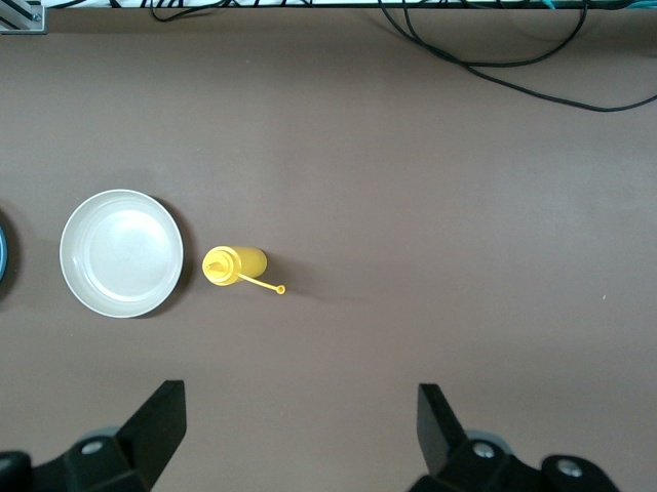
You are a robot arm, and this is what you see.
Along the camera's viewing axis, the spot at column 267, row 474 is 62 cm out.
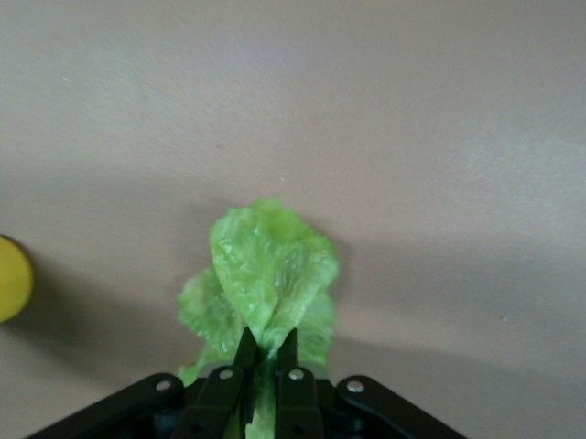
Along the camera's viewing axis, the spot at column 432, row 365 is 17 cm out.
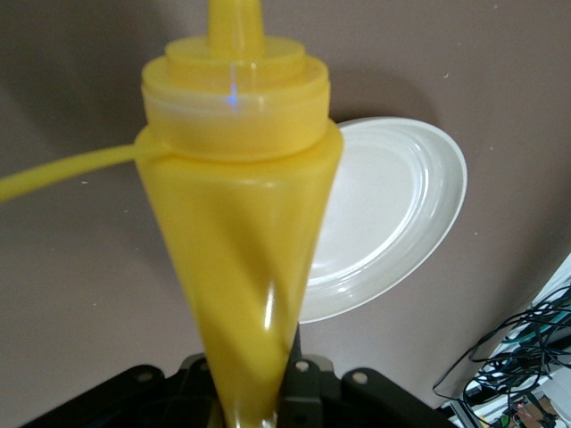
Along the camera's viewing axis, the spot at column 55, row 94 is 16 cm out.
